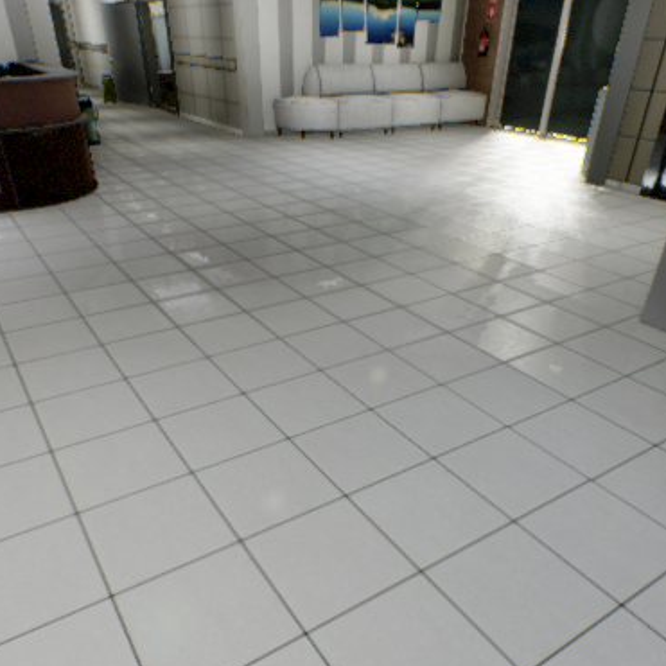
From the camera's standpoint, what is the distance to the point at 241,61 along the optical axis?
1076 cm

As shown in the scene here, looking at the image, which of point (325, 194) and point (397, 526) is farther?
point (325, 194)

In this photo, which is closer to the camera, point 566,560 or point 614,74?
point 566,560

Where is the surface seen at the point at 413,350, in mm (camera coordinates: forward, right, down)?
(3655, 509, 136)

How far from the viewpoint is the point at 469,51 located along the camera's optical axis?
42.6 feet

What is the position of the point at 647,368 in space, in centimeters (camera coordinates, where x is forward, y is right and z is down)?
(349, 190, 24)

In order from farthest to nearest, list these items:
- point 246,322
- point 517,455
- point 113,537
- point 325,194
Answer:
point 325,194 → point 246,322 → point 517,455 → point 113,537

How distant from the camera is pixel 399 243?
18.6 feet

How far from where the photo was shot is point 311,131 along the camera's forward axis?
11.7 metres

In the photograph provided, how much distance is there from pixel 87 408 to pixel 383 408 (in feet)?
5.13

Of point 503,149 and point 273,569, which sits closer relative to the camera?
point 273,569

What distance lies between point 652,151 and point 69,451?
7.43m

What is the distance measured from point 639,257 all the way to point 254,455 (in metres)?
4.36

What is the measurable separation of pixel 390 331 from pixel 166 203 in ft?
13.1

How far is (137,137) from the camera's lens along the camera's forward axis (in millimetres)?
11088

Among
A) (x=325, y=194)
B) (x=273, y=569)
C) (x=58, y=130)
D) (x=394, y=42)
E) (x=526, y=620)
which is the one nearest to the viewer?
(x=526, y=620)

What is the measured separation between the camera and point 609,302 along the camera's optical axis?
14.5 ft

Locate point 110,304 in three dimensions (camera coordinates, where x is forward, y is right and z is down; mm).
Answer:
(4248, -1609, -177)

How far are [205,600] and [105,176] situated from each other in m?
7.32

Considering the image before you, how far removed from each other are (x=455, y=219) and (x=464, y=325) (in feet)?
8.91

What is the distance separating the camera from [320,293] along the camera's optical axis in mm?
4499

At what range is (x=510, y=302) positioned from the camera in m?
4.40

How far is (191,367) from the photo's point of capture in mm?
3422
